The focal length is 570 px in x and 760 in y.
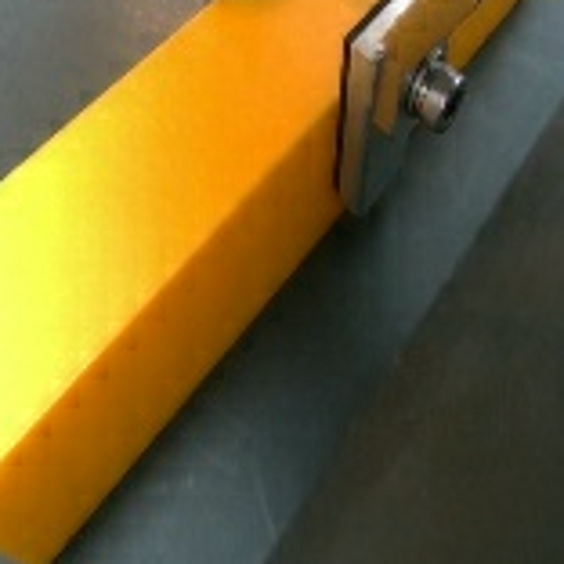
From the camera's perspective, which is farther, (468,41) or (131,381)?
(468,41)

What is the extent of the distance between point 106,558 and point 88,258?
0.158ft

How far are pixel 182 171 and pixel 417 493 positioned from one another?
60 mm

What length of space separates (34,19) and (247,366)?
0.12 meters

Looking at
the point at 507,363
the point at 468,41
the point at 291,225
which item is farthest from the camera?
the point at 468,41

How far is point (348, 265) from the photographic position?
0.14 metres

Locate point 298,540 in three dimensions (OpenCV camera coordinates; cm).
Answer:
(0.3, 3.7, 11.1)

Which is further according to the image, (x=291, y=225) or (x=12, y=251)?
(x=291, y=225)

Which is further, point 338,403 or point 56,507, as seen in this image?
point 338,403

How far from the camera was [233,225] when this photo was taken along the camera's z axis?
0.346 feet

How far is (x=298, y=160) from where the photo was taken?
0.11m

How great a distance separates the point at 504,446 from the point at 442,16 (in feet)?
0.19

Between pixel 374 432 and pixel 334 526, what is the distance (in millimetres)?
17

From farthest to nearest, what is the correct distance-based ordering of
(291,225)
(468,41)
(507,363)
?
(468,41) → (291,225) → (507,363)

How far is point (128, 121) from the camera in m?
0.11

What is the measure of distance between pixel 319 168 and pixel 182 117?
0.03 metres

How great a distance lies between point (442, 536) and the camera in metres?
0.09

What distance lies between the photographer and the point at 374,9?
10.6 centimetres

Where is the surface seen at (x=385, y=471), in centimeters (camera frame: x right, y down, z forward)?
(1.9, 2.6, 10.4)

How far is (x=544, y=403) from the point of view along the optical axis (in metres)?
0.09

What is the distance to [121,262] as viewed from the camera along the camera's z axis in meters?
0.10

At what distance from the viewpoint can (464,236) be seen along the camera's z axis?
0.15m

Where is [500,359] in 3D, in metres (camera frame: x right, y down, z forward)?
(0.039, 0.010, 0.102)
